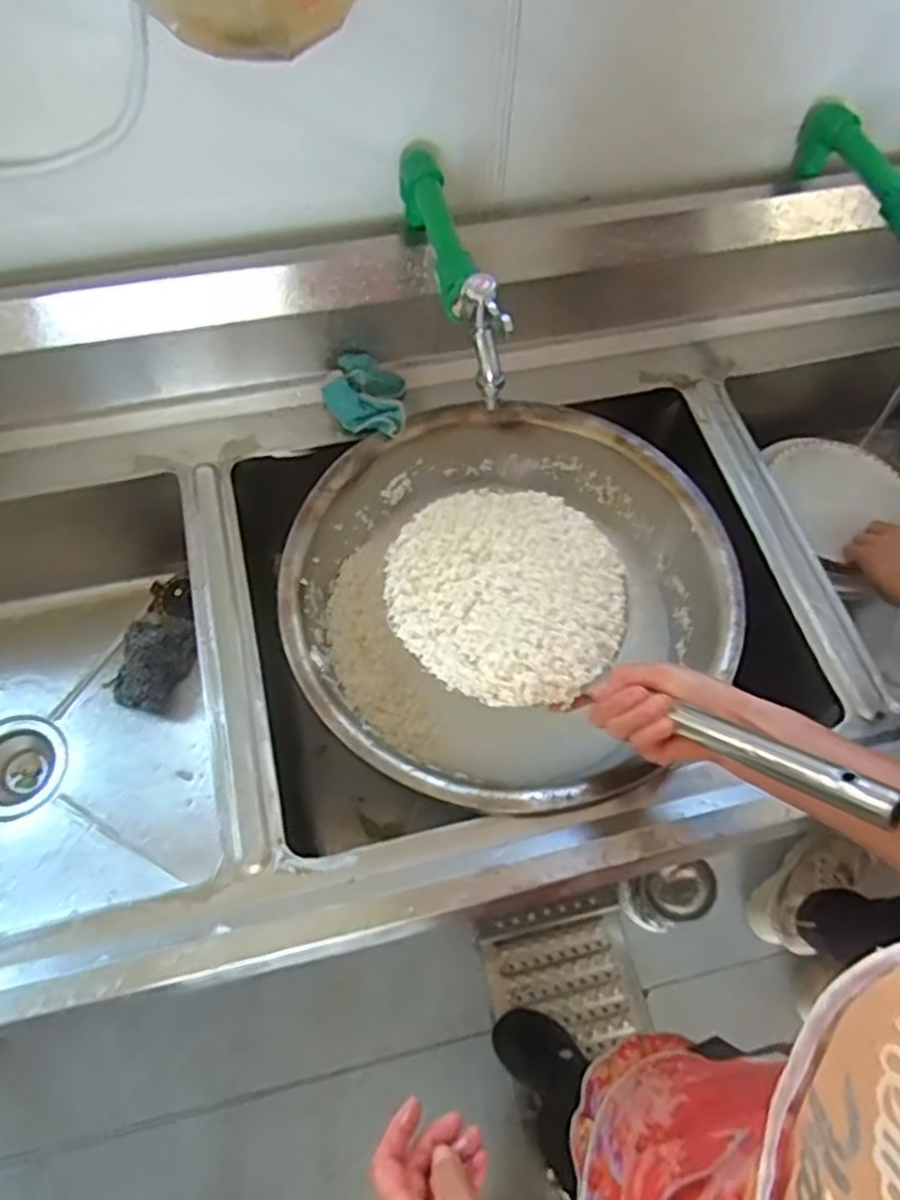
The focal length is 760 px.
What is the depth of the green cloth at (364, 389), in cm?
78.7
